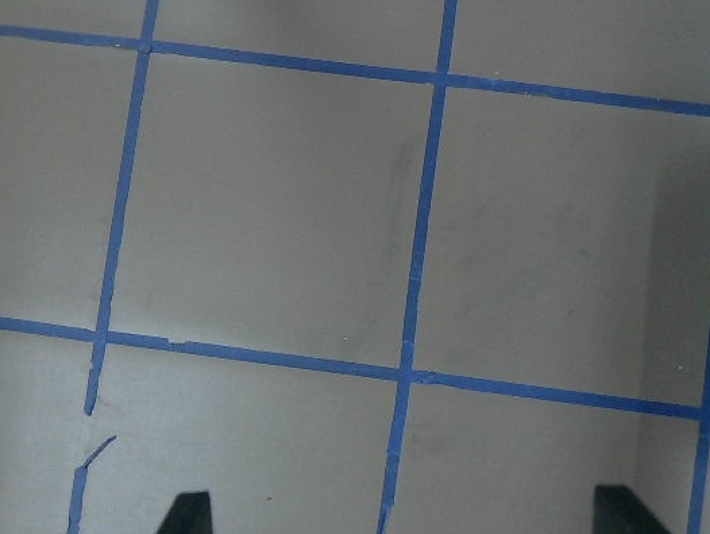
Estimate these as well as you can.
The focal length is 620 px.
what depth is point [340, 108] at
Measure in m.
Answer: 0.505 m
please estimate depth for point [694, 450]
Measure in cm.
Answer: 48.3 cm
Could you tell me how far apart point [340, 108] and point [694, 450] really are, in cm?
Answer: 38.7 cm
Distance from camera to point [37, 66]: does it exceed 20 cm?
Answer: Yes
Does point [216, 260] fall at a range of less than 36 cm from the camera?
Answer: No
